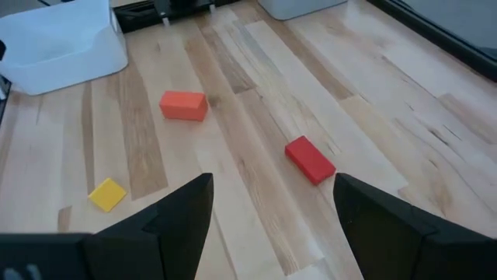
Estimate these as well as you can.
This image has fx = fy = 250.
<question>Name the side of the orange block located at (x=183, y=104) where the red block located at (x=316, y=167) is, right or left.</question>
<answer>Right.</answer>
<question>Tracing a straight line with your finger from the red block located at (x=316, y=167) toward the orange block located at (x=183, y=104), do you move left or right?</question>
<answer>Left.</answer>
